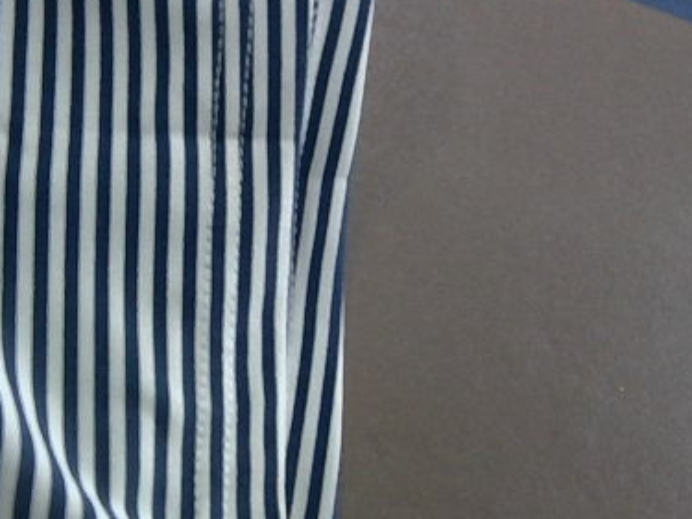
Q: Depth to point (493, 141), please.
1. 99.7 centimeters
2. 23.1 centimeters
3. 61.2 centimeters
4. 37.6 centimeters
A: 2
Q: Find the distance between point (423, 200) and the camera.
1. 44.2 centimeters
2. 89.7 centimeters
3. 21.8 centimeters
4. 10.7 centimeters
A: 3
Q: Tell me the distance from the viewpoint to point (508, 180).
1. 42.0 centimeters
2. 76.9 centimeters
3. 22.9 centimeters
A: 3
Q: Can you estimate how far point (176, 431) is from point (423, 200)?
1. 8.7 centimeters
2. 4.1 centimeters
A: 1
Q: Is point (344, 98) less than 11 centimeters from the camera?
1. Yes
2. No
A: 2
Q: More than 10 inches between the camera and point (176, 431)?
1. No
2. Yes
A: 1
